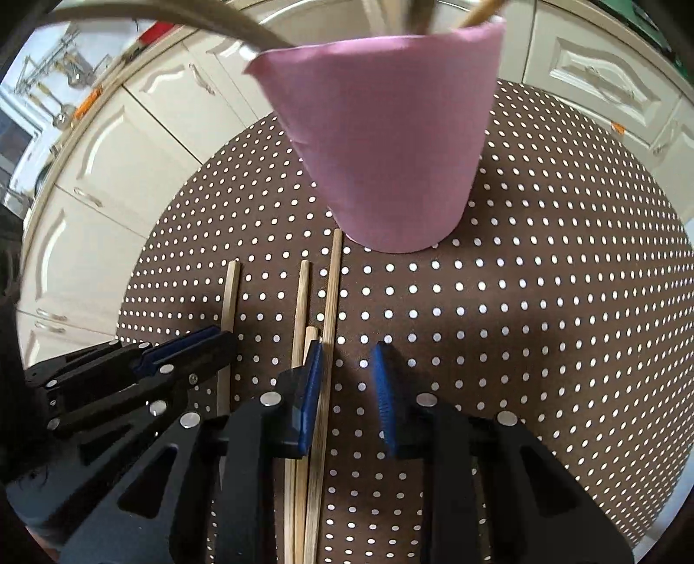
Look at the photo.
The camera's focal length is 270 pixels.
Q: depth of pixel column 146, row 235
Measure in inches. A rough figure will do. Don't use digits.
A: thirty-three inches
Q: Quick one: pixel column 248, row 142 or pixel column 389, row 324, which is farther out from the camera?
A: pixel column 248, row 142
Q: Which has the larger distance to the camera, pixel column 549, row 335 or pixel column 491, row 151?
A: pixel column 491, row 151
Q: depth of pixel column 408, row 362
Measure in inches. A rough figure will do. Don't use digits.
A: four inches
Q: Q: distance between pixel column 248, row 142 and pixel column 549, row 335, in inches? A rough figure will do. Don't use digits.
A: nine inches
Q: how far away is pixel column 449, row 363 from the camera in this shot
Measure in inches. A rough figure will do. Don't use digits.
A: four inches
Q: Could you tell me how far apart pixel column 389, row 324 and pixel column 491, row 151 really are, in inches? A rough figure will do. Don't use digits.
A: five inches
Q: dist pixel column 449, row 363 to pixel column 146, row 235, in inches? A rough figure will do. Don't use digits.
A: forty-five inches
